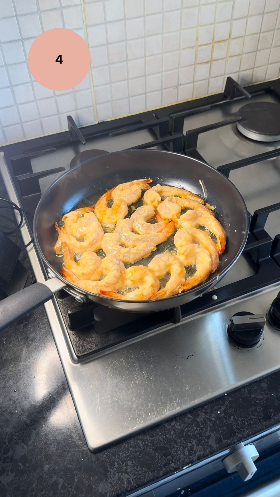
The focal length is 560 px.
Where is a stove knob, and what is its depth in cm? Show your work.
Pixel: (242, 461)
Edge pixels: (236, 471), (252, 443)
Apparent size = sqrt((252 - 236)^2 + (471 - 443)^2) = 32 px
Real size ≈ 3.8 cm
Distance = focal length * real size / apparent size = 560 * 3.8 / 32 = 66.5 cm
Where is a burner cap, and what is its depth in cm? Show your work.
Pixel: (85, 156)
Edge pixels: (70, 162), (104, 150)
Apparent size = sqrt((104 - 70)^2 + (162 - 150)^2) = 36 px
Real size ≈ 6.1 cm
Distance = focal length * real size / apparent size = 560 * 6.1 / 36 = 94.9 cm
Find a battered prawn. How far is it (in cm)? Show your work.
Pixel: (106, 271)
Edge pixels: (70, 282), (125, 271)
Apparent size = sqrt((125 - 70)^2 + (282 - 271)^2) = 56 px
Real size ≈ 7.4 cm
Distance = focal length * real size / apparent size = 560 * 7.4 / 56 = 74.0 cm
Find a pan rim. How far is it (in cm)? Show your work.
Pixel: (153, 301)
Edge pixels: (33, 229), (247, 232)
Apparent size = sqrt((247 - 33)^2 + (232 - 229)^2) = 214 px
Real size ≈ 26.6 cm
Distance = focal length * real size / apparent size = 560 * 26.6 / 214 = 69.6 cm
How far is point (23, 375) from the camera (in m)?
0.728
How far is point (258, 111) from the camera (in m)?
1.018
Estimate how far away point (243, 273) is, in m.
0.812
